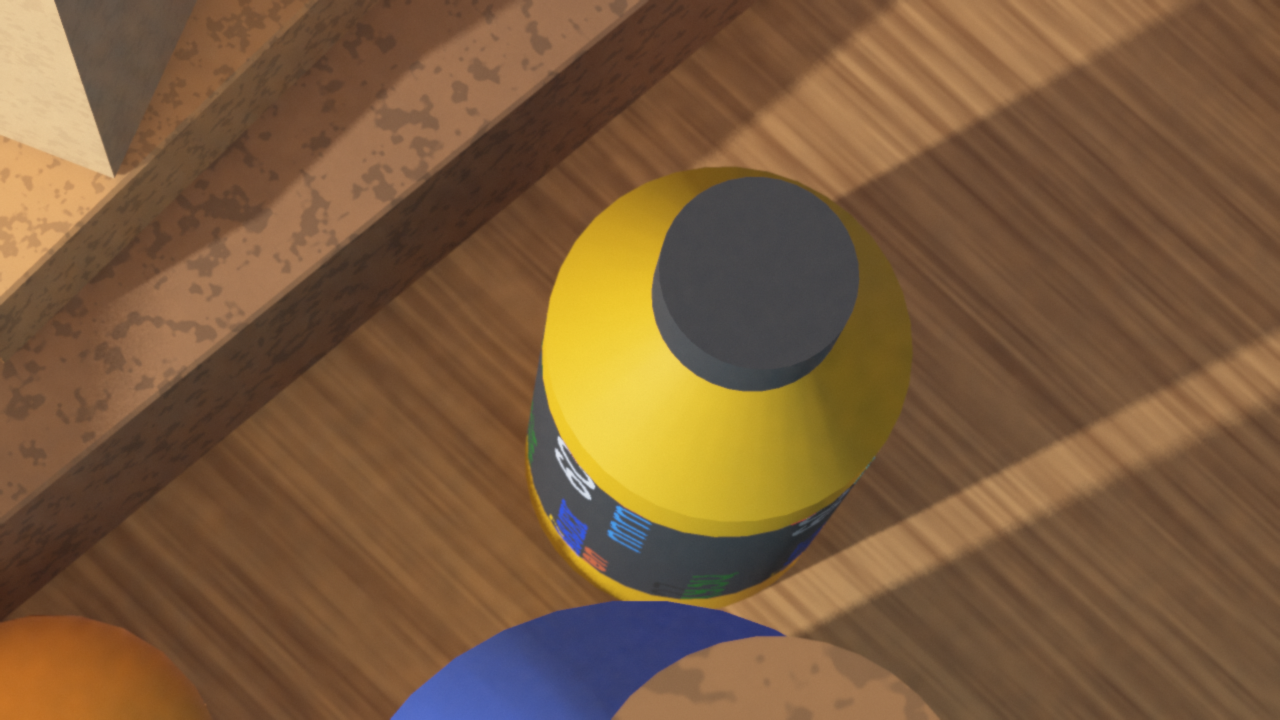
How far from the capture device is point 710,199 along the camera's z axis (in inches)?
15.28

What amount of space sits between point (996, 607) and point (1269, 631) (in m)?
0.054

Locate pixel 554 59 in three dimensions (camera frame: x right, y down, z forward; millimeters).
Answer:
(-15, -54, 463)

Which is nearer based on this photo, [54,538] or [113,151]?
[113,151]

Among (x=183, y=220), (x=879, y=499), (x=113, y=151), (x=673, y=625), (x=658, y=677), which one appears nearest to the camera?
(x=658, y=677)

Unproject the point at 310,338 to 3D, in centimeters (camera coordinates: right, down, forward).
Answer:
(-6.1, -0.4, 48.4)

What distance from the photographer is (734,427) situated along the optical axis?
0.401 meters

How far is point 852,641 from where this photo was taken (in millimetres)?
497

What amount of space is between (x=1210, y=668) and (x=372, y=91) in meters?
0.195

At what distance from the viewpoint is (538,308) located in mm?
510

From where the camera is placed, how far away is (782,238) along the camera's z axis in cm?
38.7

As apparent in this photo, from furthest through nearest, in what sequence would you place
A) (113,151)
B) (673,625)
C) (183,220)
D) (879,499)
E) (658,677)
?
(879,499) > (183,220) > (113,151) > (673,625) > (658,677)

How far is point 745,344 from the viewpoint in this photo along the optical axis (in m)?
0.383

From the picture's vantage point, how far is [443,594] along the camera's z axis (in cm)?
49.3

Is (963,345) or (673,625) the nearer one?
(673,625)

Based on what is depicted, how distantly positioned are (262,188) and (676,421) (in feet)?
0.313

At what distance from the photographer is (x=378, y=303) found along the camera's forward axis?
50.1 centimetres

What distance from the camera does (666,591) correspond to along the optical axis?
0.476 m

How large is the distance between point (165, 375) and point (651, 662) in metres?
0.185

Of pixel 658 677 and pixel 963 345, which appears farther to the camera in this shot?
pixel 963 345

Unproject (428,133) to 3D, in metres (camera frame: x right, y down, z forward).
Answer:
(-0.037, -0.040, 0.457)

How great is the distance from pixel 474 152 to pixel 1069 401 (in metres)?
0.133

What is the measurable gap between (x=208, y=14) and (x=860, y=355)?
0.123 m
